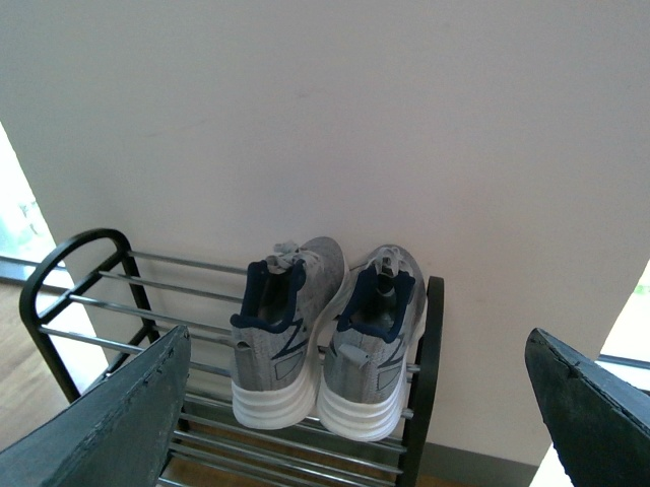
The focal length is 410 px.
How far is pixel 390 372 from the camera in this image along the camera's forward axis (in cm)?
35.1

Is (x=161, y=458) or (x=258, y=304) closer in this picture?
(x=161, y=458)

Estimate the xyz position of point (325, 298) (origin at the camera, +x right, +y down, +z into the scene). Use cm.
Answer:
(0.0, 5.4, 43.3)

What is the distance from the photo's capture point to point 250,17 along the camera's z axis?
0.447 m

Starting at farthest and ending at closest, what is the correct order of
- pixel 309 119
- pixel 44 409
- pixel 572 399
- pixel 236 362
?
pixel 44 409 → pixel 309 119 → pixel 236 362 → pixel 572 399

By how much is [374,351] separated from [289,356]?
7.7 cm

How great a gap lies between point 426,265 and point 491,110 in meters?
0.213

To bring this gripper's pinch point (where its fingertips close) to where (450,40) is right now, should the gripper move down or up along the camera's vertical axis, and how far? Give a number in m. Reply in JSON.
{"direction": "up", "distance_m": 0.237}

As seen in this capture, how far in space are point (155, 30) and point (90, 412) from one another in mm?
529

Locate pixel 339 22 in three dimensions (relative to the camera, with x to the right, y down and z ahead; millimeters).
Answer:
(15, -240, 427)

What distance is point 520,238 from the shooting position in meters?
0.506

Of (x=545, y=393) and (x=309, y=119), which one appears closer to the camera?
(x=545, y=393)

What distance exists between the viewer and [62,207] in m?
0.669

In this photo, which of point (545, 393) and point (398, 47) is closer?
point (545, 393)

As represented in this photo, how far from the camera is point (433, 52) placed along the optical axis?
0.422m

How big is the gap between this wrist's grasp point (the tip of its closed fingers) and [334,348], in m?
0.259

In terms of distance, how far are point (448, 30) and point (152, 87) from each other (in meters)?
0.366

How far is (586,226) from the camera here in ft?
1.581

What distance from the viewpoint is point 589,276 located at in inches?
20.25

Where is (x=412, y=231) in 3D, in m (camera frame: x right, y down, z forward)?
(0.115, -0.022, 0.531)

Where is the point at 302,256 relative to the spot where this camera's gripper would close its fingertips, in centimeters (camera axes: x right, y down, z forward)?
(-3.2, -1.4, 31.9)

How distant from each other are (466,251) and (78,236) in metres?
0.533

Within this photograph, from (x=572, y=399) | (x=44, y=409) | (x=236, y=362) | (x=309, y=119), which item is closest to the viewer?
(x=572, y=399)

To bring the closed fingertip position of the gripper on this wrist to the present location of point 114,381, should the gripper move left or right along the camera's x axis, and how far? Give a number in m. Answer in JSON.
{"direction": "left", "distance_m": 0.048}

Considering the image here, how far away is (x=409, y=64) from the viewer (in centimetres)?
43.3

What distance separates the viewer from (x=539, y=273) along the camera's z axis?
526 millimetres

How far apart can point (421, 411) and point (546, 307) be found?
27.5 cm
